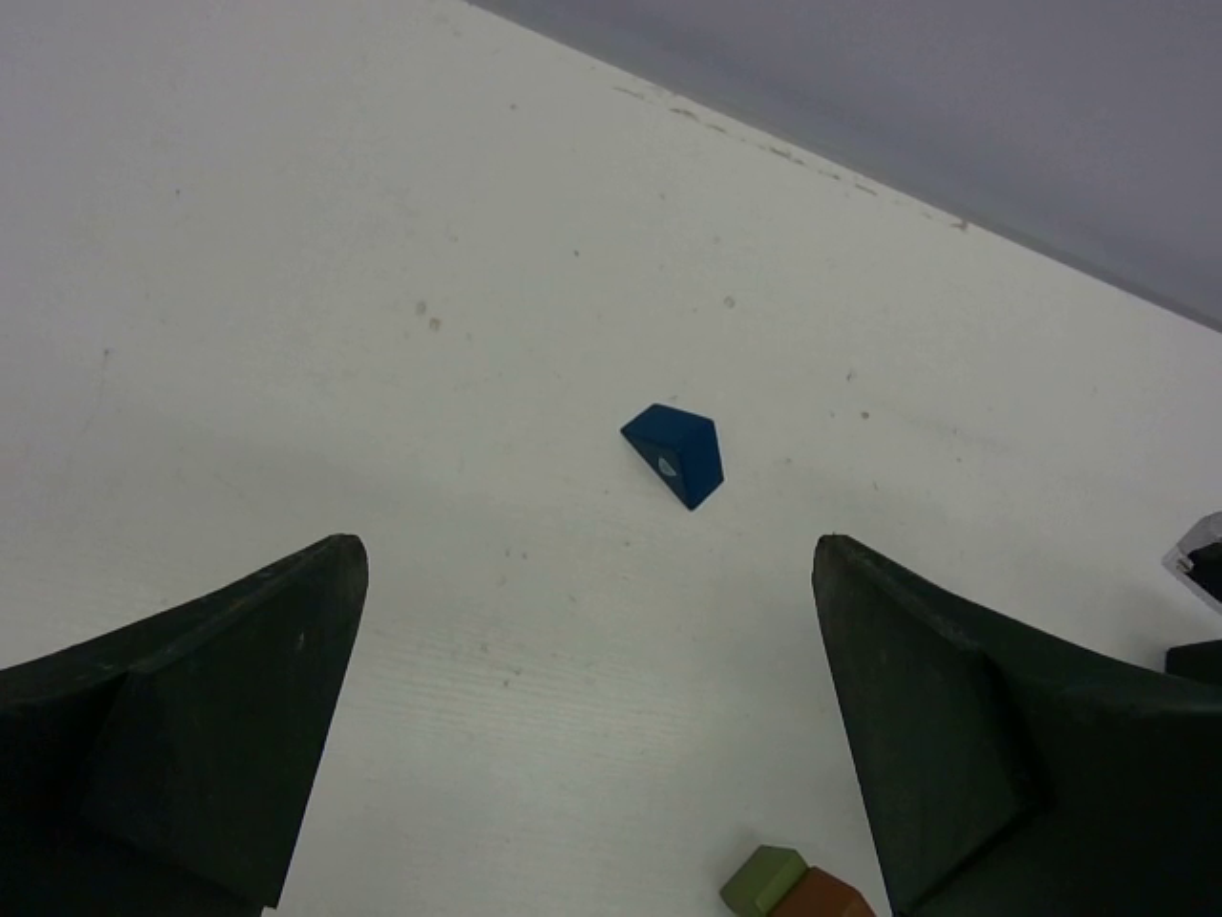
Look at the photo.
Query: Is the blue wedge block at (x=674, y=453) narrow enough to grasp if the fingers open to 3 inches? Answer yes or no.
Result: Yes.
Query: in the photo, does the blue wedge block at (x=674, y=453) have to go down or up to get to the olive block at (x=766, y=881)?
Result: down
